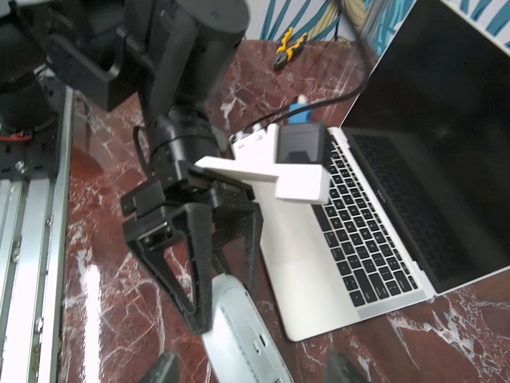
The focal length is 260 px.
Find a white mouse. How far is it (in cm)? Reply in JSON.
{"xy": [251, 372], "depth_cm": 16.5}
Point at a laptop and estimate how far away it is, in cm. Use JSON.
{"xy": [476, 171], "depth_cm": 27.9}
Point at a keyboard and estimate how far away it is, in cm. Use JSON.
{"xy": [372, 268], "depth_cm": 34.6}
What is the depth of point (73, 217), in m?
0.324
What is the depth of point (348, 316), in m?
0.308
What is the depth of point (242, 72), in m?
0.539
